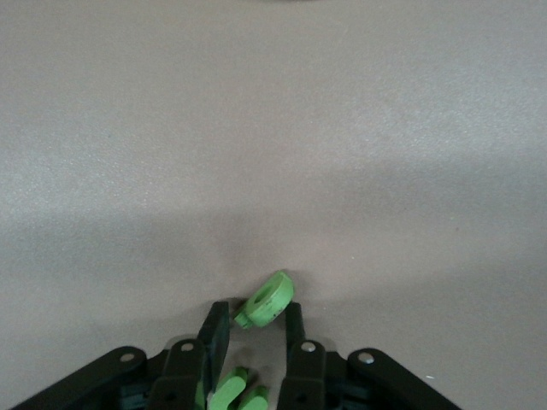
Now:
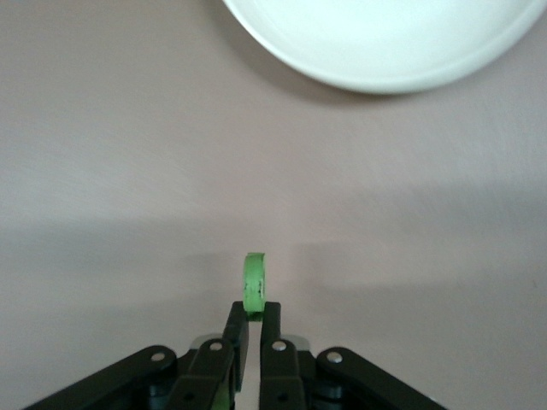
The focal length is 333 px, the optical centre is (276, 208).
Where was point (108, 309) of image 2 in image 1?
[8, 286]
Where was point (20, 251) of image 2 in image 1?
out of view
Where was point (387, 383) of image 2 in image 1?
on the gripper
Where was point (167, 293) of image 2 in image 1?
[82, 261]
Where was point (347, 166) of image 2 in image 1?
[306, 82]
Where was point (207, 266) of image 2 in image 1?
[131, 224]
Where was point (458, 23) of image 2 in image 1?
out of view
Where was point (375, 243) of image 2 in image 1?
[348, 182]
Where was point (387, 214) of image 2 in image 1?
[361, 143]
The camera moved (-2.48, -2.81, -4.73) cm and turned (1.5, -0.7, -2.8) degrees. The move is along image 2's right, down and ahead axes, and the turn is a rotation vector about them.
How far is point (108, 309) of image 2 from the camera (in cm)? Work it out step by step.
In image 1: (8, 286)
Lens distortion: small
With the camera's turn undone = (8, 286) rotated by (-1.5, 0.7, 2.8) degrees = (9, 281)
Parallax in x = 9 - 108 = -99 px
Pixels from centre = 9 - 276 = -267 px
Depth = (focal length × move right - pixels from centre × move ahead) / parallax = (333 × (-2.48) - (-267) × (-4.73)) / (-99) = (-825.84 - 1262.91) / (-99) = -2088.75 / (-99) = 21.1 cm
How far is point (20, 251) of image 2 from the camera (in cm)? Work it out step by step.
In image 1: out of view, so can't triangulate
Depth ≈ 20.8 cm
